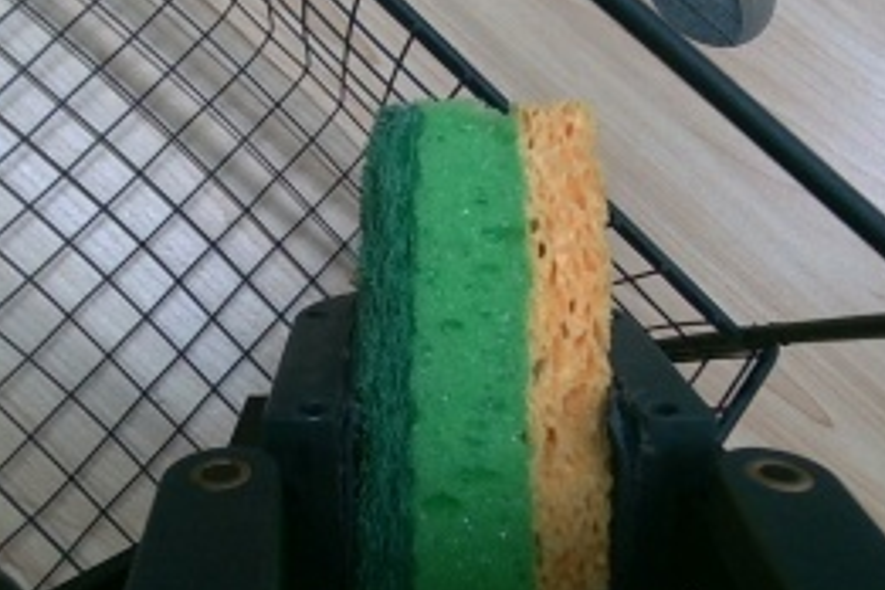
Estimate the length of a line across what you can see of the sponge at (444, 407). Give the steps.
Physical size: about 2.5 cm
Opposite edges: (353, 405), (604, 412)
Size in pixels = sqrt((604 - 353)^2 + (412 - 405)^2) = 251 px
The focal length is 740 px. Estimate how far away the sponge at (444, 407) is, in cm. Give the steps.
Distance from the camera = focal length * physical size / size in pixels = 740 * 2.5 / 251 = 7.4 cm
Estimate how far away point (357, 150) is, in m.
0.205
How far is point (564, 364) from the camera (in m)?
0.074
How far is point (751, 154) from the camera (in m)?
0.234
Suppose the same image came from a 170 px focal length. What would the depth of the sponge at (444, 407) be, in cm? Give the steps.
Distance from the camera = focal length * physical size / size in pixels = 170 * 2.5 / 251 = 1.7 cm
